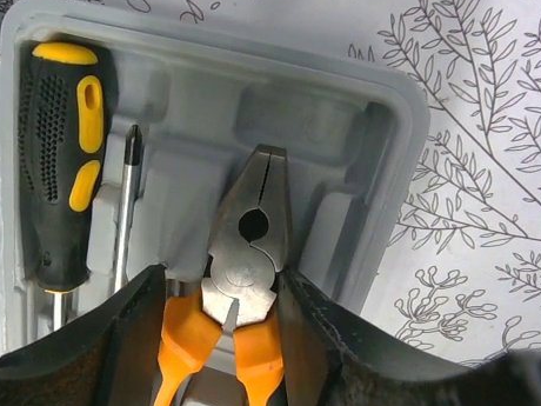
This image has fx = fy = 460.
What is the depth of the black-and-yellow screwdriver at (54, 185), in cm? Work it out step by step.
Actual size ≈ 2.4 cm
Edges: (22, 184), (98, 187)
Size in pixels = √((98 − 22)² + (187 − 184)²) = 76 px
Depth = focal length × actual size / size in pixels = 460 × 2.4 / 76 = 14.5 cm
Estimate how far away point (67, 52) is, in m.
0.13
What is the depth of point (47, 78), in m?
0.13
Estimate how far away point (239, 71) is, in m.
0.14
